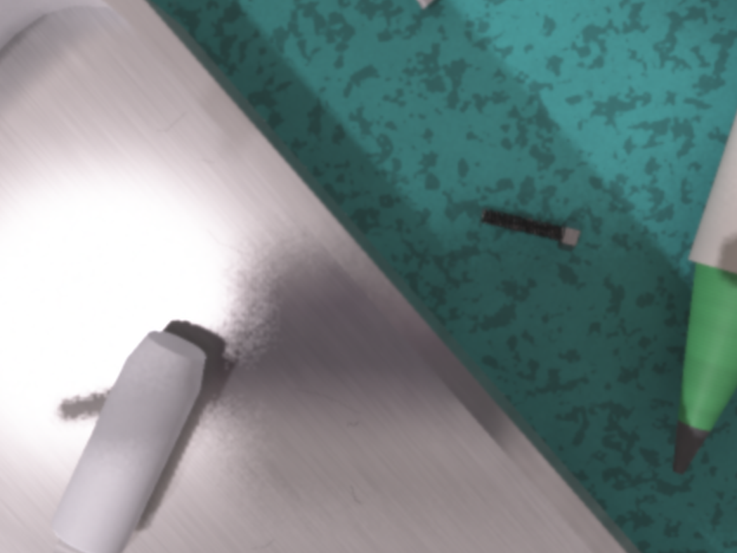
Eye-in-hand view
(1) I need to know if the bolt at (534, 227) is closer than 6.7 cm to the camera. Return JSON.
Solution: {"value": false}
(2) From the camera, how far is point (685, 146)? Answer in centimetres. Return JSON.
Solution: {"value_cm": 15.7}
(3) How distant is the plug at (123, 458) from the bolt at (534, 227)? Answer in centimetres. Return JSON.
Solution: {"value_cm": 8.2}
